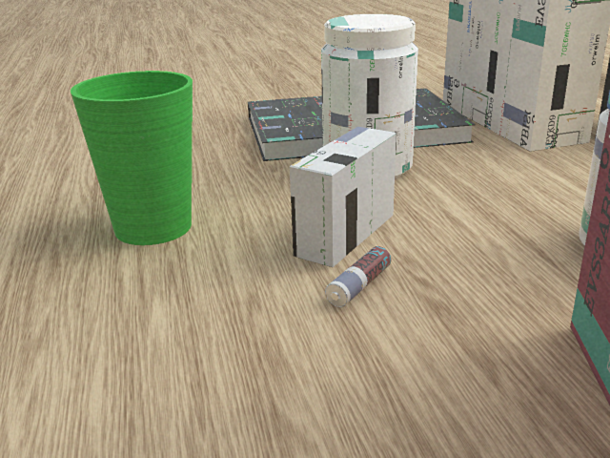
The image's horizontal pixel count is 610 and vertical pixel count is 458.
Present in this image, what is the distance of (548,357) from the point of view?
0.313 meters

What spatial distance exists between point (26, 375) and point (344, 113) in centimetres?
28.2

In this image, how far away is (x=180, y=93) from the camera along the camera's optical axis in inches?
15.39

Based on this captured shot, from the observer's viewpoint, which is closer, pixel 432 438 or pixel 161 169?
pixel 432 438

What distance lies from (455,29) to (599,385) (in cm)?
44.1

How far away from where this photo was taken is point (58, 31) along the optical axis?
1164 mm

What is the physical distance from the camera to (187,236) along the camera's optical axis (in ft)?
1.434

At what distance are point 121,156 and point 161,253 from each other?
2.61 inches

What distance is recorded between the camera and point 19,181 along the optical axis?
20.97 inches

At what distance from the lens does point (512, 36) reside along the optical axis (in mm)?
557

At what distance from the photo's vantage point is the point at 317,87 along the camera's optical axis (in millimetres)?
771

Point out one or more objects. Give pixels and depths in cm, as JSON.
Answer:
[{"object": "cup", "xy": [141, 151], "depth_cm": 39.1}, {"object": "battery", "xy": [357, 277], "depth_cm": 35.9}]

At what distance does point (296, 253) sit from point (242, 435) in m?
0.151

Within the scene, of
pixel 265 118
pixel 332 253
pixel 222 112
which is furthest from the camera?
pixel 222 112

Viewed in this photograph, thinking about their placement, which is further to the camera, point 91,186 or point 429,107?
point 429,107

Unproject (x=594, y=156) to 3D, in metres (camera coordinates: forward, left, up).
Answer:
(0.382, -0.168, 0.042)

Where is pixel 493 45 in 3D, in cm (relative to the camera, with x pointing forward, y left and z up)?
(58.6, -16.8, 16.3)

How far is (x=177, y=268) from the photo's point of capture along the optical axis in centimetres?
39.9
